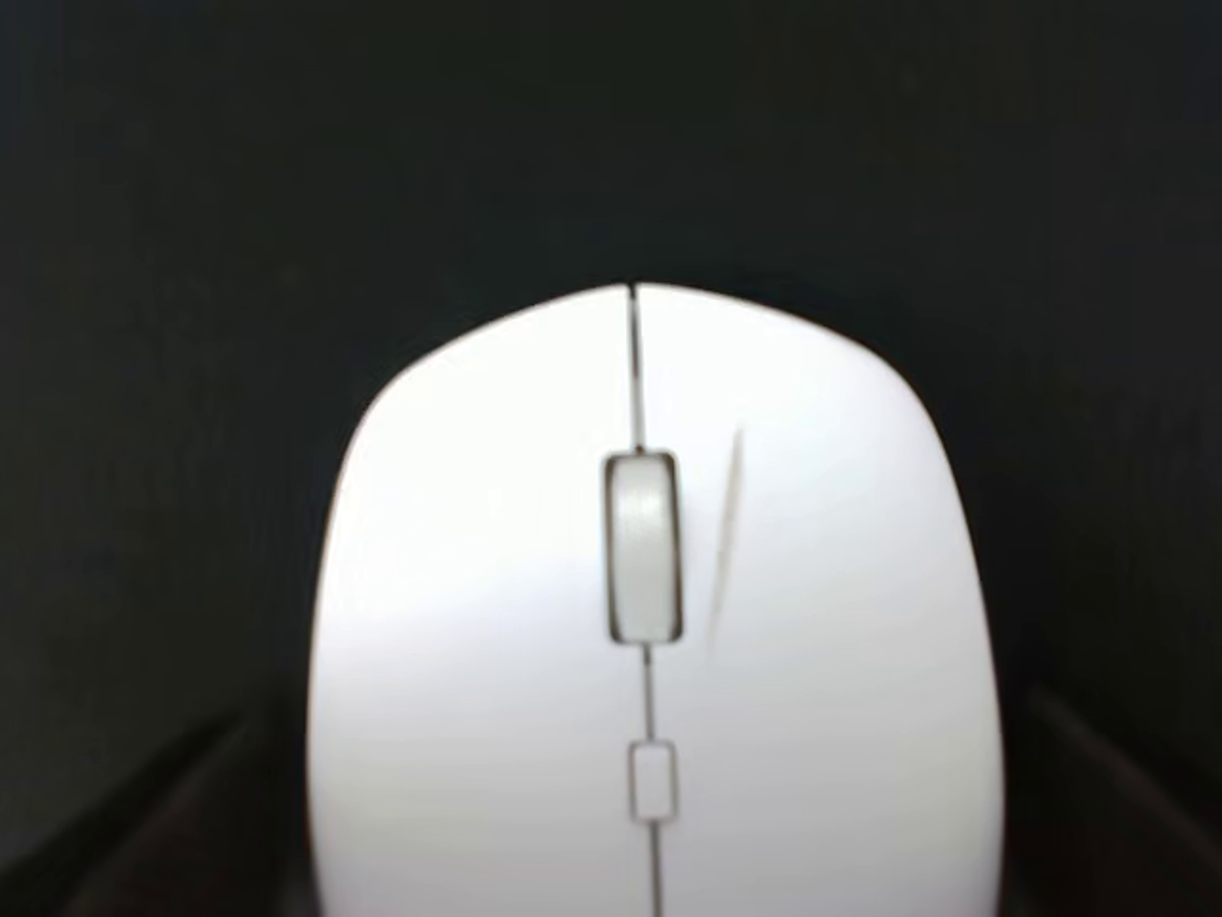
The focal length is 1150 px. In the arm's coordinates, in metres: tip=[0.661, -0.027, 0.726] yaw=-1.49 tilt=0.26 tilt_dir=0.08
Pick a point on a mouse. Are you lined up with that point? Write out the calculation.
Mouse: at (650, 610)
Going straight down, the gripper lands at: (652, 761)
Gap right in the picture: about -0.001 m
Gap up in the picture: about 0.022 m
Picture right, in the arm's axes = (cos(yaw), sin(yaw)) = (cos(-1.49), sin(-1.49)) = (0.081, -0.997)
Picture up, in the arm's axes = (-sin(yaw), cos(yaw)) = (0.997, 0.081)
Move = gap right * picture right + gap up * picture up = -0.001 * (0.081, -0.997) + 0.022 * (0.997, 0.081) = (0.022, 0.003) m
Target = tip + move = (0.661, -0.027) + (0.022, 0.003) = (0.683, -0.024) m
Length of the move = sqrt(0.022^2 + 0.003^2) = 0.022 m
Lined up (within 0.02 m)? 0.022 >= 0.02, so no
